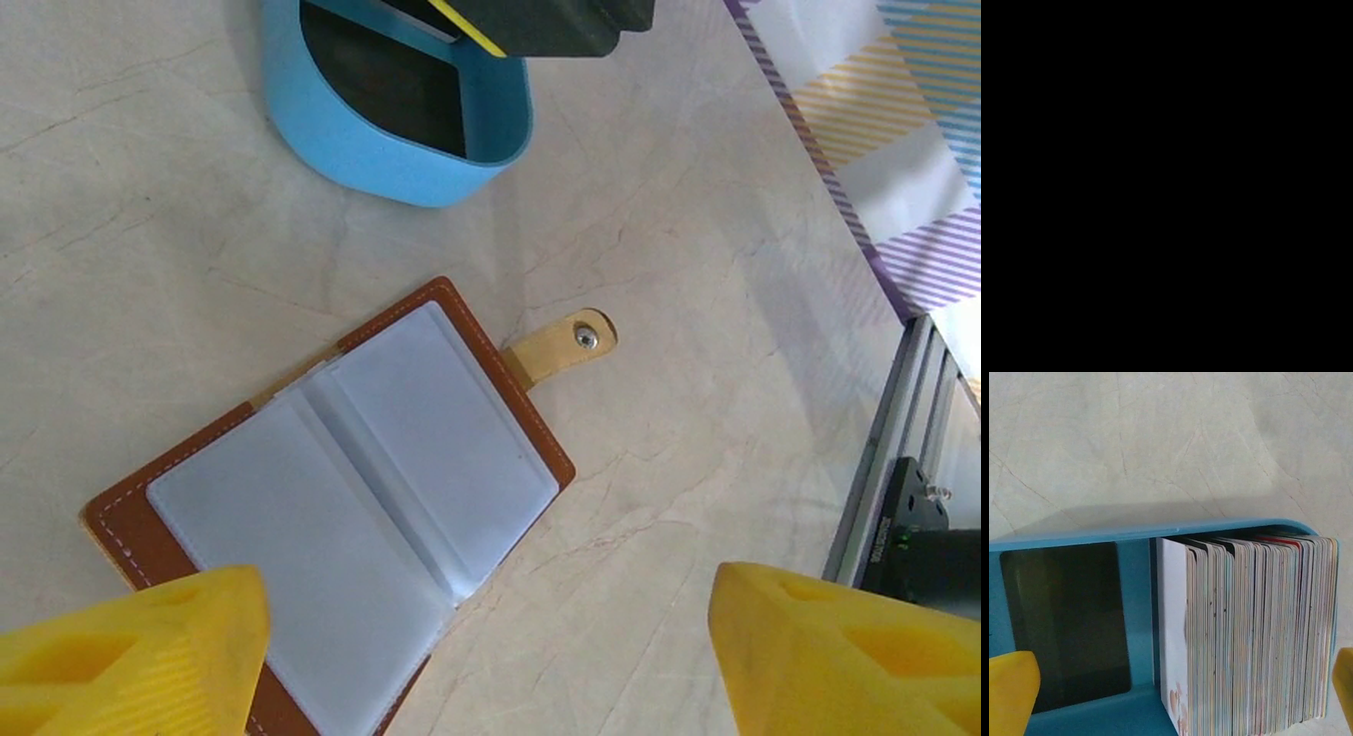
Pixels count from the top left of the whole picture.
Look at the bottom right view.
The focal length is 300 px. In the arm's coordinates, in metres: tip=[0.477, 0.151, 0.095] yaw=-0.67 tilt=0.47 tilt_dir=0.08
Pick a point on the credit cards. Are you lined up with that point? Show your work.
Credit cards: at (1253, 637)
Spot straight below the gripper: (1137, 601)
Gap right in the picture ≈ 0.035 m
Gap up in the picture ≈ -0.002 m
Picture right, in the arm's axes = (cos(yaw), sin(yaw)) = (cos(-0.67), sin(-0.67)) = (0.784, -0.621)
Picture up, in the arm's axes = (-sin(yaw), cos(yaw)) = (0.621, 0.784)
Move = gap right · picture right + gap up · picture up = 0.035 · (0.784, -0.621) + (-0.002) · (0.621, 0.784) = (0.026, -0.023) m
Goal = tip + move = (0.477, 0.151) + (0.026, -0.023) = (0.503, 0.128) m
Distance to move = √(0.026² + (-0.023)²) = 0.035 m
Lined up (within 0.02 m)? 0.035 ≥ 0.02, so no
